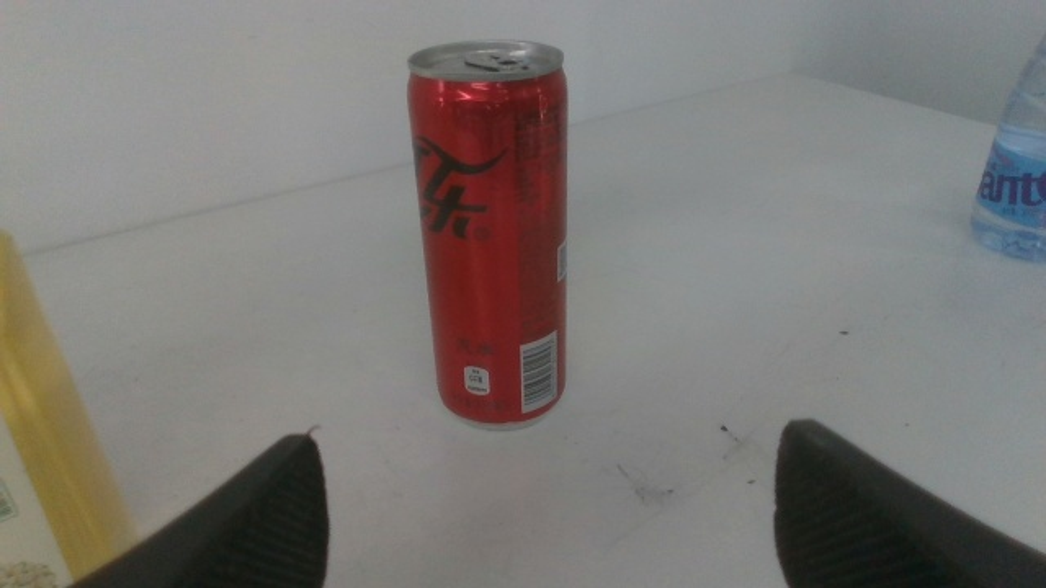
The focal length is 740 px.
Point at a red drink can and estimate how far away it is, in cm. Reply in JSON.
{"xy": [487, 232], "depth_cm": 26.3}
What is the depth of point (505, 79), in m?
0.239
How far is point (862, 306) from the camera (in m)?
0.401
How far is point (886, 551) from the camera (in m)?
0.087
